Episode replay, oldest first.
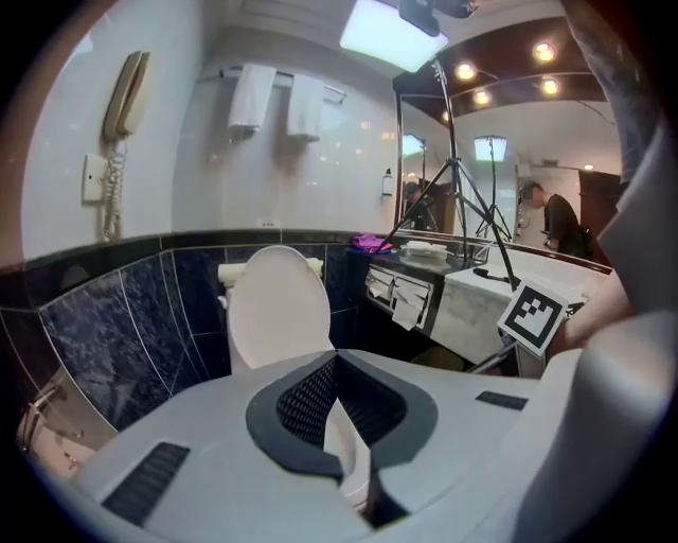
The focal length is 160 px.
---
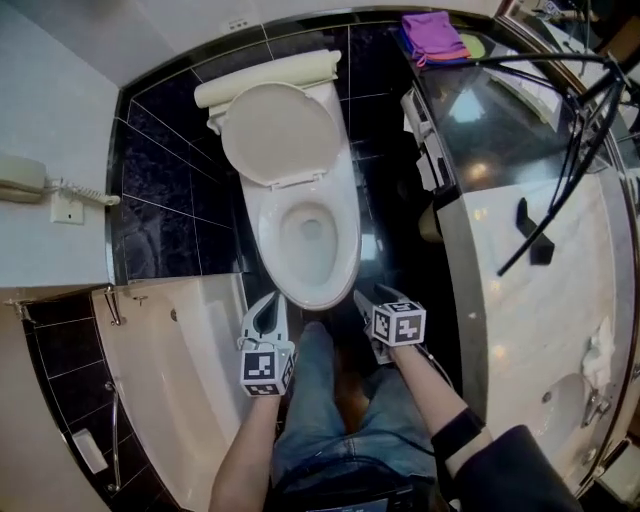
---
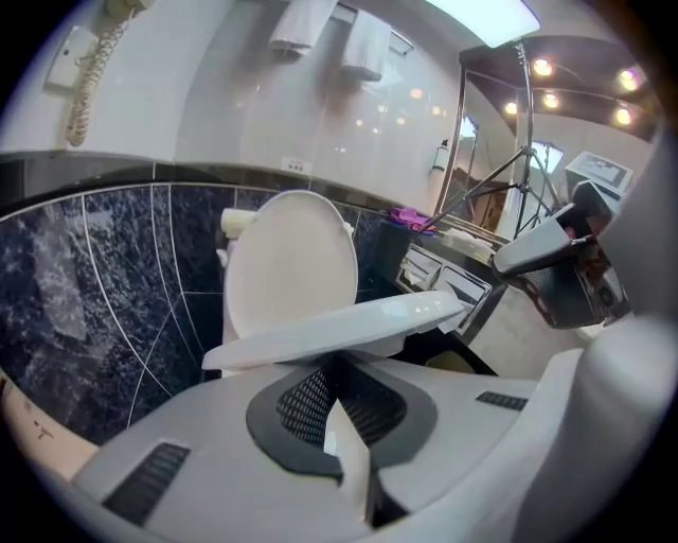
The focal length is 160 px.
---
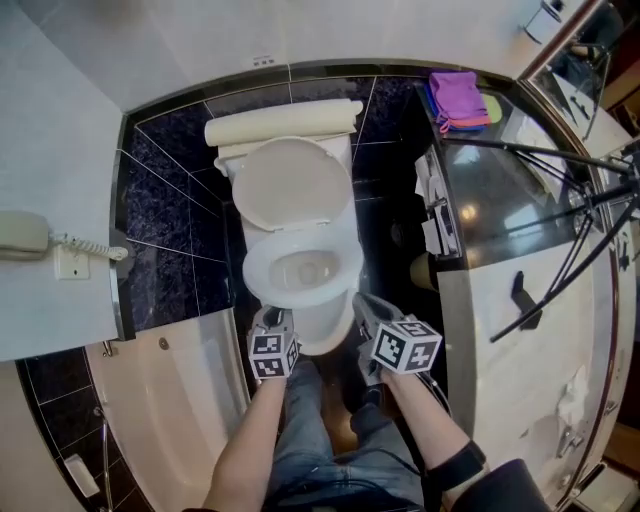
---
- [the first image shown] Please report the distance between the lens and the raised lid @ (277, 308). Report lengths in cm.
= 52.4
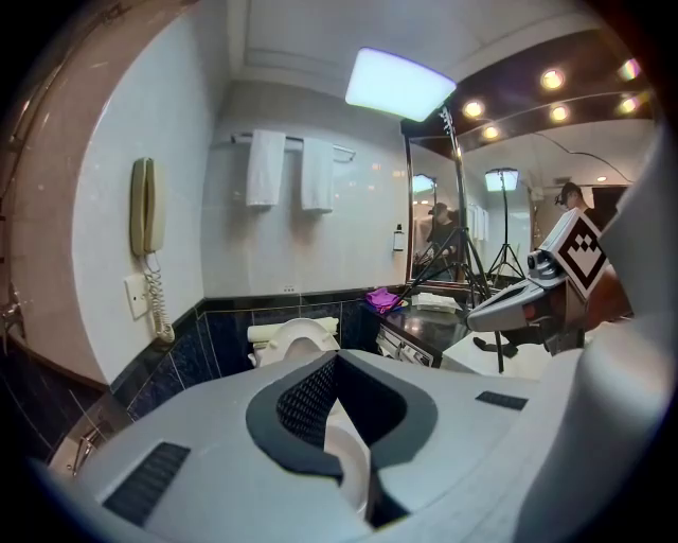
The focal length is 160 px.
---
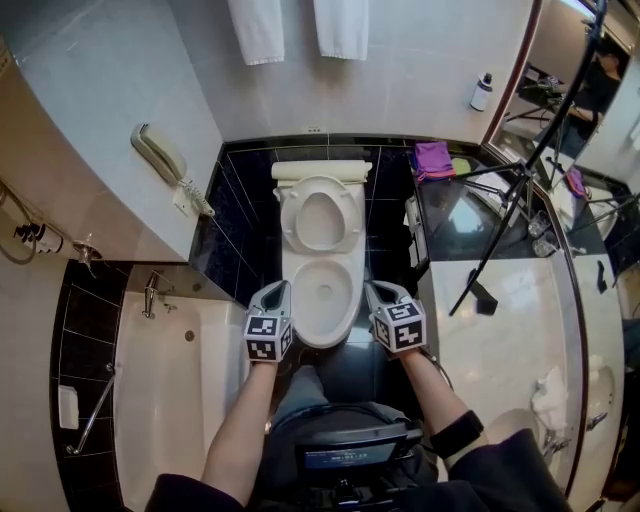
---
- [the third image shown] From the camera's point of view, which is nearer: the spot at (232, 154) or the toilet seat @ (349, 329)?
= toilet seat @ (349, 329)
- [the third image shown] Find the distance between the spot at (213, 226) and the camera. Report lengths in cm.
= 45.0
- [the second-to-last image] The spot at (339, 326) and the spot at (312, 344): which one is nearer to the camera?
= spot at (312, 344)
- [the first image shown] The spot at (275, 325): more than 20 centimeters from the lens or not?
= yes
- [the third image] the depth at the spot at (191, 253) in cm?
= 45.0
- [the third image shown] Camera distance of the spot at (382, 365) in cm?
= 8.0
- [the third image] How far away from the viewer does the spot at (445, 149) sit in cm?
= 57.0
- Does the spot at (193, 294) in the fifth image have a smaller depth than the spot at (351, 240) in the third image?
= no
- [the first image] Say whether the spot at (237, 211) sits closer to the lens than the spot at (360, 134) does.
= yes
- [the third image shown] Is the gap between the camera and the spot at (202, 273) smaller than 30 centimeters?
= no
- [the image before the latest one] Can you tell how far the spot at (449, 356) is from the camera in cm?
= 41.6
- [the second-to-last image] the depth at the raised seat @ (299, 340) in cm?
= 59.8
